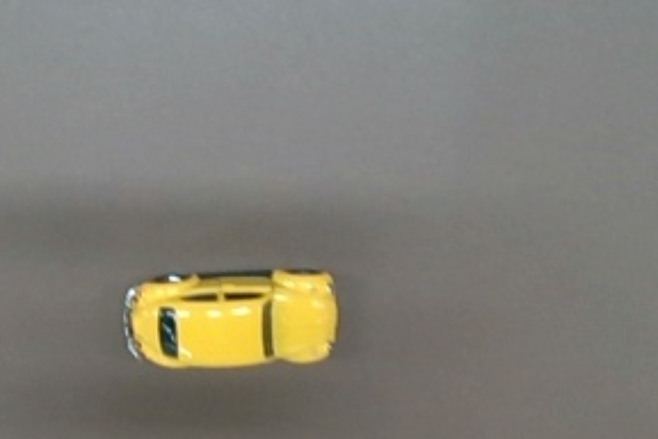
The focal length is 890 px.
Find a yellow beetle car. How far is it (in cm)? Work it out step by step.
Pixel: (231, 321)
Opposite edges: (126, 326), (339, 315)
Size in the image = √((339 − 126)² + (326 − 315)²) = 213 px
Physical size ≈ 10.8 cm
Distance = focal length × physical size ÷ size in the image = 890 × 10.8 ÷ 213 = 45.1 cm
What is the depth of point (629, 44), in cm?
42.6
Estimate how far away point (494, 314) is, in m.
0.47
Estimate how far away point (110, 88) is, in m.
0.43
